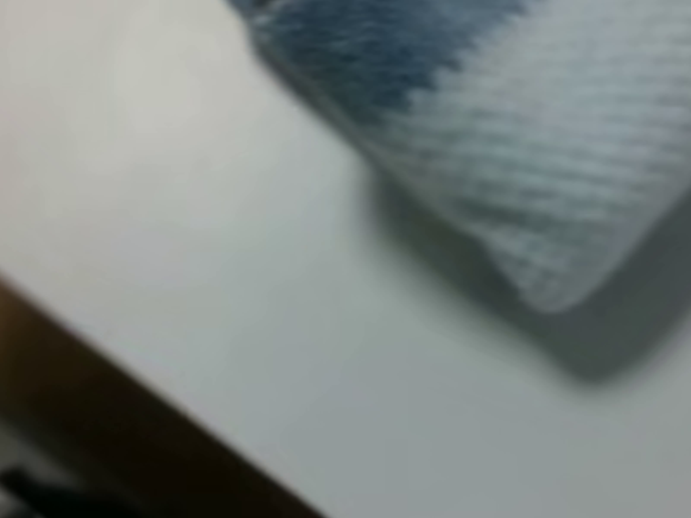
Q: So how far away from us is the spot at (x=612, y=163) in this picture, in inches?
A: Around 12.9 inches
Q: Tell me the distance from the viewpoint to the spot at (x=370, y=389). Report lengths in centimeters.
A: Around 38.0 centimeters
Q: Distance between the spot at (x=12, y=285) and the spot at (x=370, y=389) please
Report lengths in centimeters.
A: Around 14.3 centimeters
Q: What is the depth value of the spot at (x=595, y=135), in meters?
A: Around 0.327 meters
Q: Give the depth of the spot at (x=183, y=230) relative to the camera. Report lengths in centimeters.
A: Around 40.7 centimeters
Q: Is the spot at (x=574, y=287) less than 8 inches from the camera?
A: No
